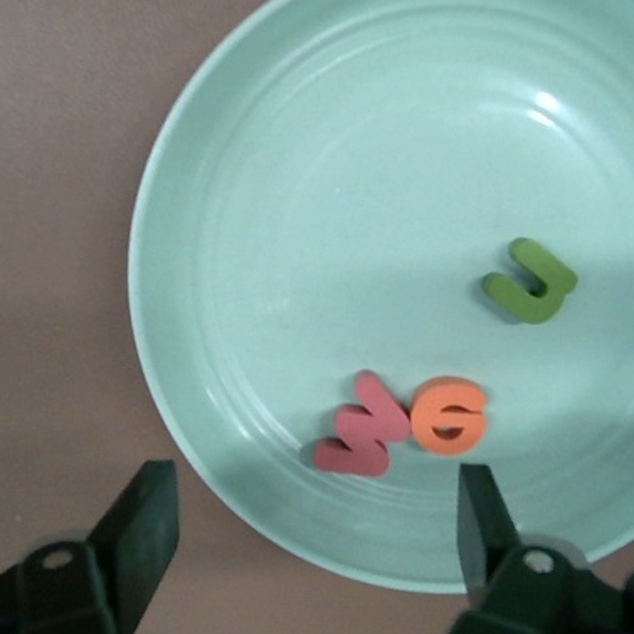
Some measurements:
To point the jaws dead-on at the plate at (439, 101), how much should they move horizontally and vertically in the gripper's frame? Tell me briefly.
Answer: Just 0.035 m to the right and 0.103 m up.
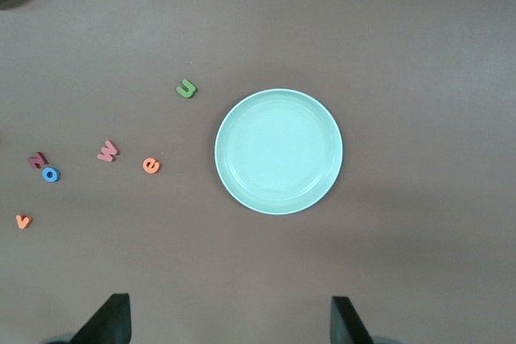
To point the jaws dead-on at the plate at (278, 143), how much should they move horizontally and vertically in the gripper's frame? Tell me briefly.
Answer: Just 0.049 m to the right and 0.073 m up.
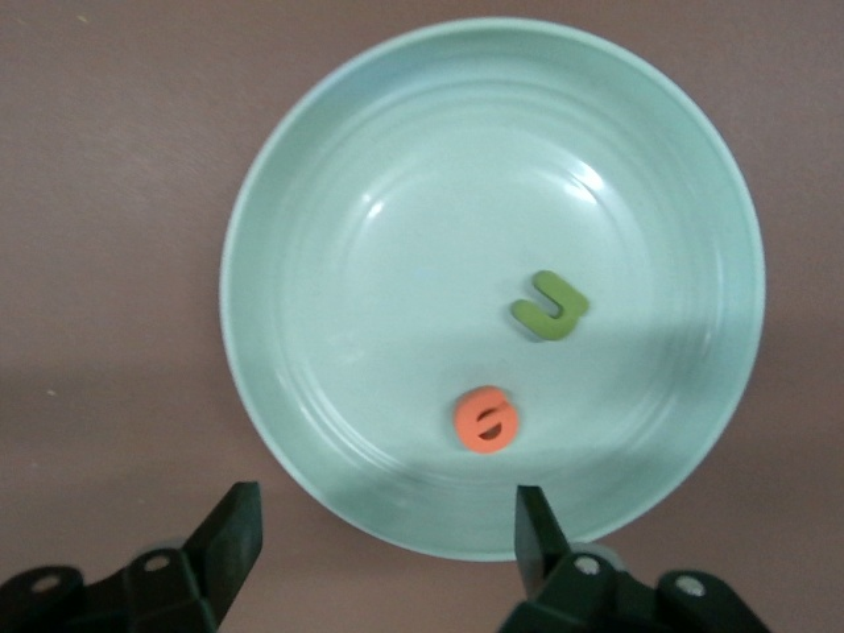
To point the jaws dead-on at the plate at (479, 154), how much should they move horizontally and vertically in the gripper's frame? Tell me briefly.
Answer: Just 0.032 m to the right and 0.118 m up.
